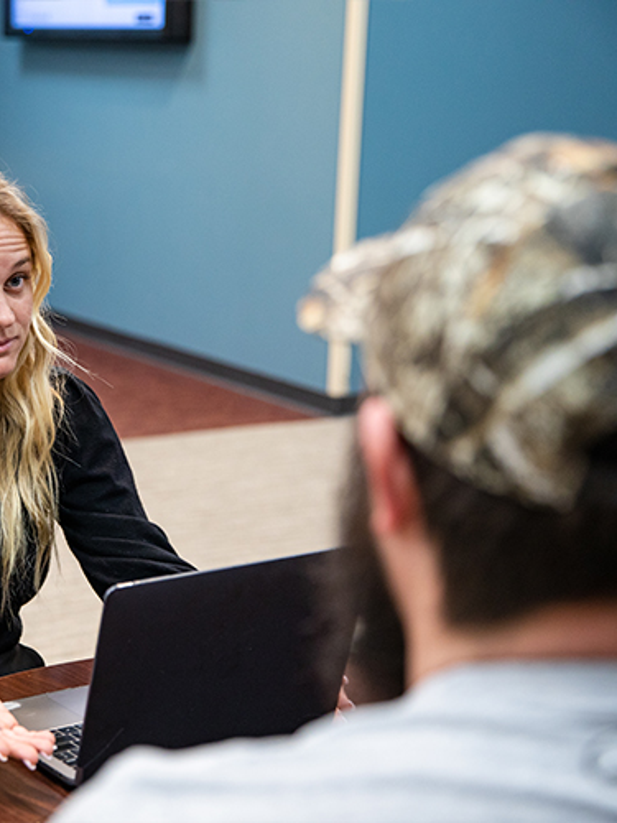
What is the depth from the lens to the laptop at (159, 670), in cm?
122.9
